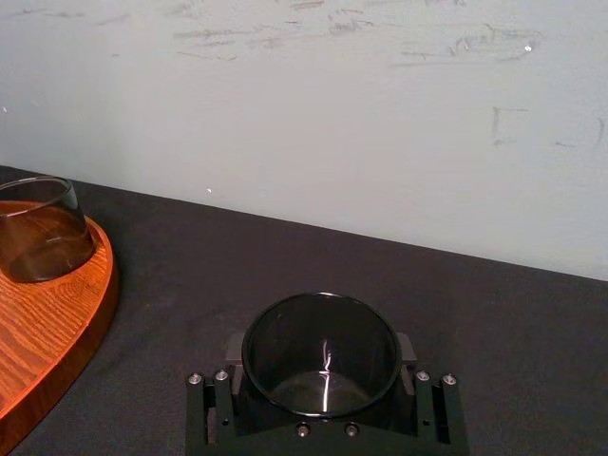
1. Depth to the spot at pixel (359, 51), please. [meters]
I'd say 0.271m.
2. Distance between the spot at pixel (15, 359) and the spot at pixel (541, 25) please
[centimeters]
Just about 37.8cm.
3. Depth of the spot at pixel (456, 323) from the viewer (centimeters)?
It's 24.7cm away.
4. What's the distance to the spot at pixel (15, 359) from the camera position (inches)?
Estimated at 8.8in.
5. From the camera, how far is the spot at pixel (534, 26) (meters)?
Roughly 0.227m from the viewpoint.
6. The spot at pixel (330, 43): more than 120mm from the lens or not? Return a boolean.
True
